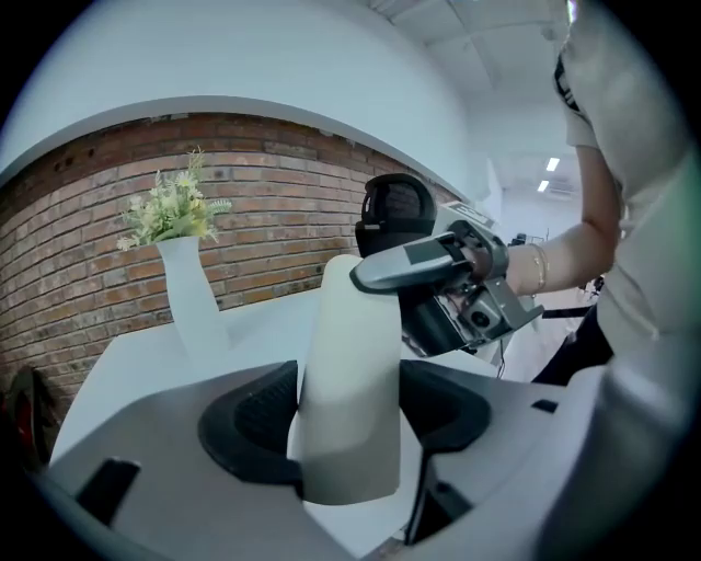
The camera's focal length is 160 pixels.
How far from the camera would you say the spot at (x=242, y=245) is (cm)?
=> 55
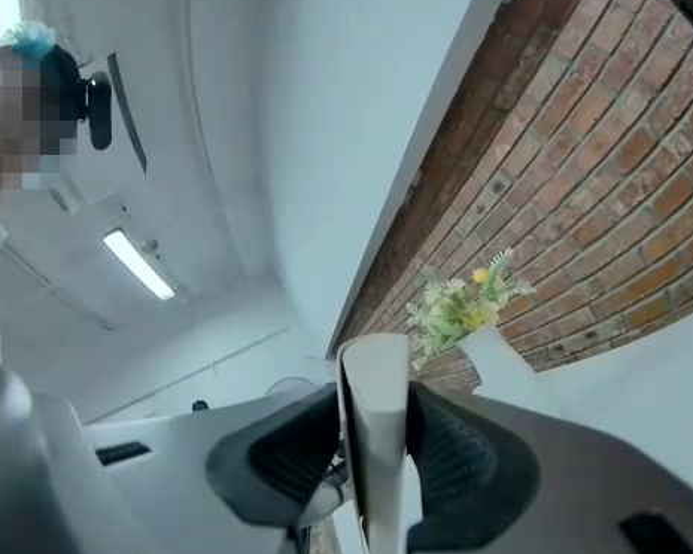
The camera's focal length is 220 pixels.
How far from the camera would you say the spot at (x=279, y=115) is (cm)?
=> 120
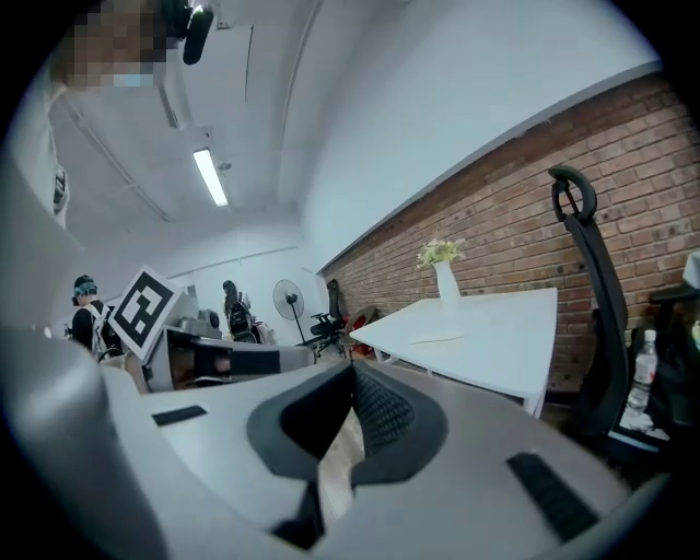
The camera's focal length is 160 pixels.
How far from the camera would you say the spot at (x=427, y=147) is (cm)?
=> 76
